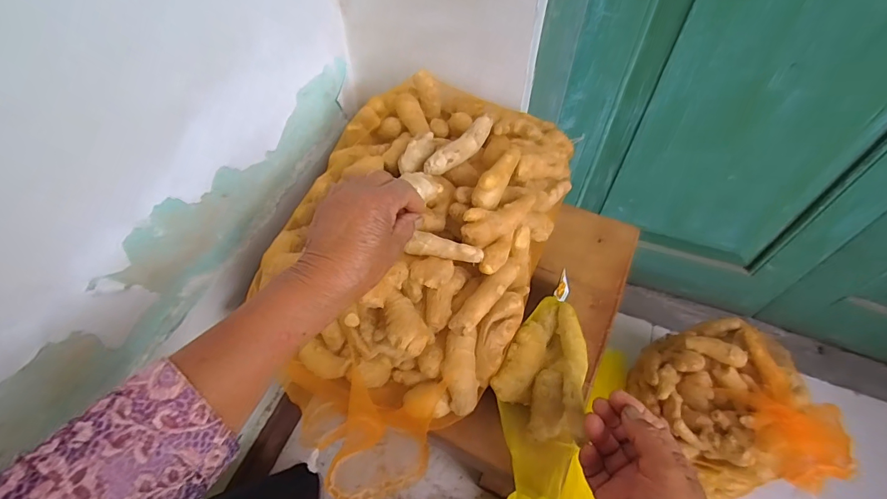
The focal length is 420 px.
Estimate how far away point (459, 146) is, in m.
0.46
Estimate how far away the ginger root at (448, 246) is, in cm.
43.5
